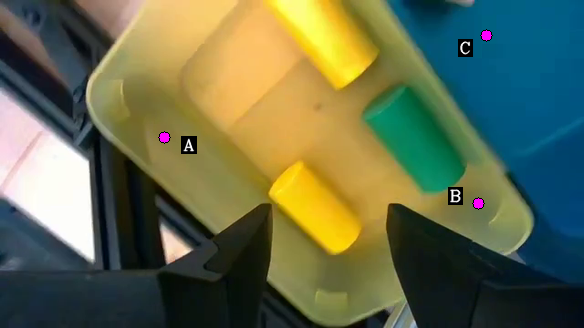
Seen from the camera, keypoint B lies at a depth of 176 millimetres.
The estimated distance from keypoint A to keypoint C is 186 millimetres.
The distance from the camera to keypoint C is 157 millimetres.
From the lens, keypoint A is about 168 millimetres away.
